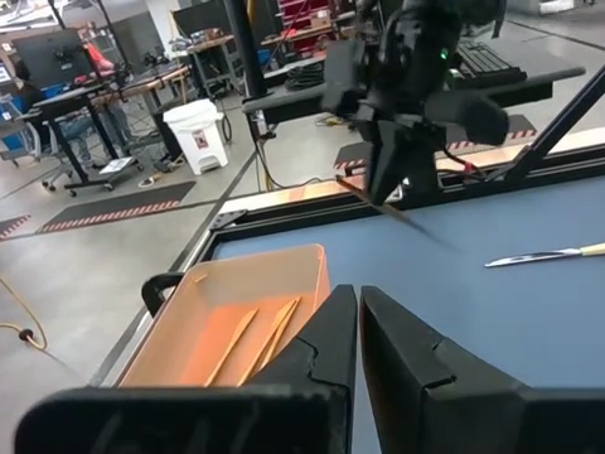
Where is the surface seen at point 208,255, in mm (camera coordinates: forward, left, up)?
(697, 158, -48)

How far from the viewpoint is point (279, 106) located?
101.0 centimetres

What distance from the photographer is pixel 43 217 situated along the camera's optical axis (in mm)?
4010

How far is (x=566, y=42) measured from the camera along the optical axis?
361.7cm

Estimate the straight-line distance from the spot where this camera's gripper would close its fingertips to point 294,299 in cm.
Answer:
42.4

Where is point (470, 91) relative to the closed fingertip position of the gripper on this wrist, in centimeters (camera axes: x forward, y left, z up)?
(16.9, -10.2, 11.4)

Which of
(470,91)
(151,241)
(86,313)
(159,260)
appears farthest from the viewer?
(151,241)

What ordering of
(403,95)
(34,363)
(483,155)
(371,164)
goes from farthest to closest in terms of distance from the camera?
(34,363) → (483,155) → (371,164) → (403,95)

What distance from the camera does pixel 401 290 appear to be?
1.597 feet

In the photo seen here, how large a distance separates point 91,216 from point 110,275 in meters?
1.25

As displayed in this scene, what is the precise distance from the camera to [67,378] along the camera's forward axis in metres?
1.88

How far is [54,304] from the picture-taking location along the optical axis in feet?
8.28

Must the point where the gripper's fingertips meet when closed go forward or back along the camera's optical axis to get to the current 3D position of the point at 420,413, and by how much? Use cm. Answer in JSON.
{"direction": "back", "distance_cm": 4.9}

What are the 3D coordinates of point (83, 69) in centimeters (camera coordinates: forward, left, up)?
(394.0, 206.8, 148.7)

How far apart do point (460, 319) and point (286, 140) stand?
3634mm

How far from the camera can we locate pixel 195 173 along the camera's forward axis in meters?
3.92

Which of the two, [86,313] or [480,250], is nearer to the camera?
[480,250]

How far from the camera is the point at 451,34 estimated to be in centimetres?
32.9

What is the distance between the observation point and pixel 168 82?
4.60 m

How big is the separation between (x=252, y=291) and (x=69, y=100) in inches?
162.76

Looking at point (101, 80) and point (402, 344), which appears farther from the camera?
point (101, 80)

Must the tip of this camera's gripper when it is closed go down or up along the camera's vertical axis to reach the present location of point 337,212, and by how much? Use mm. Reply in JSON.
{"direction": "up", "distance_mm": 44}

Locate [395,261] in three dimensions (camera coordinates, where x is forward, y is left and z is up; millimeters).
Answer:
(537, -123, -46)

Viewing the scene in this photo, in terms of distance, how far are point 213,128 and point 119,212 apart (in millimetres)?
1098

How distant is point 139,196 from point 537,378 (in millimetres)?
3858

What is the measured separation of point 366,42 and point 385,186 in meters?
0.12

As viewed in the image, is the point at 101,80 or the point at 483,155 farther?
the point at 101,80
